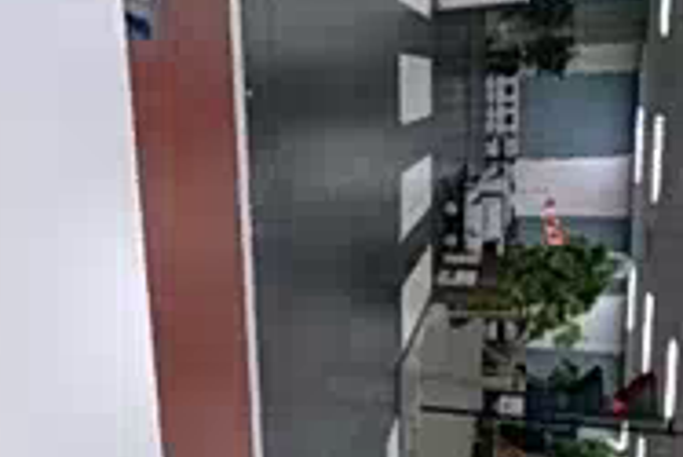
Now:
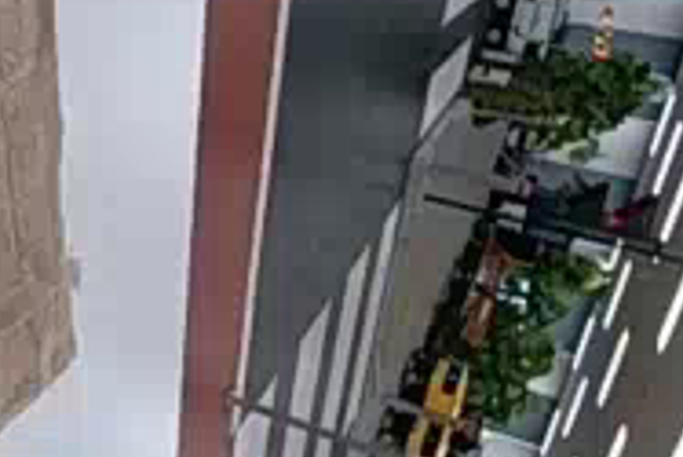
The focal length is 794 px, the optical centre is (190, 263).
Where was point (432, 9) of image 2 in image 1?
[389, 227]
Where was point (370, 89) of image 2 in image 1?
[352, 307]
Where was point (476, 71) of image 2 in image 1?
[443, 275]
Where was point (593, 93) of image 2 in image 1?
[559, 279]
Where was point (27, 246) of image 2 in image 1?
out of view
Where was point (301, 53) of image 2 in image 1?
[270, 291]
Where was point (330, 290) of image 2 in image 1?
out of view
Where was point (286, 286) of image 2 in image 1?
out of view
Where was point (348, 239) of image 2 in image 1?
out of view
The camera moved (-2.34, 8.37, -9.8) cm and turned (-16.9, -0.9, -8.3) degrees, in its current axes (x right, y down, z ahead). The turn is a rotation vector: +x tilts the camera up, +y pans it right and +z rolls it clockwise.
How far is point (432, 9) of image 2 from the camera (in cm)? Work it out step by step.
Same point in image 1: (389, 227)
Lens distortion: small
Corrected for the turn = (389, 227) rotated by (16.9, 0.9, 8.3) degrees = (434, 15)
Disparity in y = 15 - 9 = 6 px, too small to triangulate
Depth by eye ≈ 572.6 cm
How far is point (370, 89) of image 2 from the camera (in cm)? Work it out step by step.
Same point in image 1: (352, 307)
Lens distortion: small
Corrected for the turn = (352, 307) rotated by (16.9, 0.9, 8.3) degrees = (378, 95)
Disparity in x = 378 - 370 = 8 px, too small to triangulate
Depth by eye ≈ 466.4 cm
